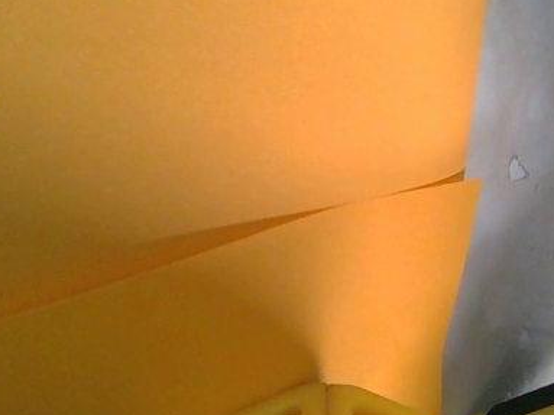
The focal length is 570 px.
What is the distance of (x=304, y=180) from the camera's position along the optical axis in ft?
0.266

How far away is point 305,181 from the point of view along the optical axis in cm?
8.1

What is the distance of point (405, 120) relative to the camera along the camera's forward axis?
9.4cm

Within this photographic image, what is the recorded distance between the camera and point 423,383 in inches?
4.62

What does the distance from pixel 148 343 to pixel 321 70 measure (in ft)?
0.139

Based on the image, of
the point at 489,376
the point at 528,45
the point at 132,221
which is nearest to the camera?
the point at 132,221

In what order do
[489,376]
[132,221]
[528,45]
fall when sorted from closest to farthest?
[132,221], [528,45], [489,376]

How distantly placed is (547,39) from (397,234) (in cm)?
6.5

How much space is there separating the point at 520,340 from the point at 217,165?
0.120 meters

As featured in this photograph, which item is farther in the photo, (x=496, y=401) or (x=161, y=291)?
(x=496, y=401)

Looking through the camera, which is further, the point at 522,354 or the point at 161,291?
the point at 522,354

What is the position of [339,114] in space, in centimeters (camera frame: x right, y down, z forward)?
(0.9, -1.4, 8.3)

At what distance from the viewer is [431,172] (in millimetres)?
102

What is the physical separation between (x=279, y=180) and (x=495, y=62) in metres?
0.060

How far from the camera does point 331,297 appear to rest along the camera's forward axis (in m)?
0.091

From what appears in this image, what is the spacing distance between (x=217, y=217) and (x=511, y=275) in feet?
0.316

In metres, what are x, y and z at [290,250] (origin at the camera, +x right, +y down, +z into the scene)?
(0.002, 0.006, 0.082)

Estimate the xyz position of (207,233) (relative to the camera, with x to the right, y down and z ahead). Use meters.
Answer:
(-0.009, 0.003, 0.072)

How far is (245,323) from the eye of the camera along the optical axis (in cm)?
7.9

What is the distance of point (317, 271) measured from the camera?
0.285 feet

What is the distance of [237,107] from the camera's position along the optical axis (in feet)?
0.231

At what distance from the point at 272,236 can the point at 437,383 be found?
2.63 inches

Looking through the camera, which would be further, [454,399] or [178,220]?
[454,399]
